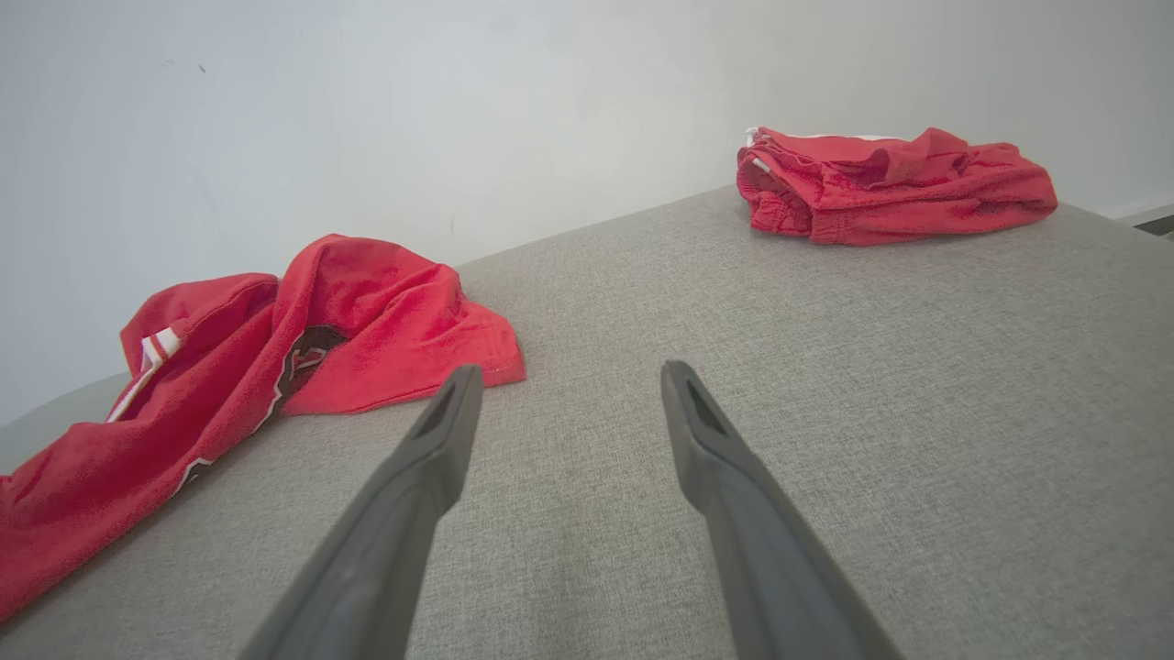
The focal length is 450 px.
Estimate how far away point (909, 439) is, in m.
0.168
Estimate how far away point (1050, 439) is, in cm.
15.4
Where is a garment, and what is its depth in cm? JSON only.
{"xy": [854, 191], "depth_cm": 25.8}
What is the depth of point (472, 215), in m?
0.593
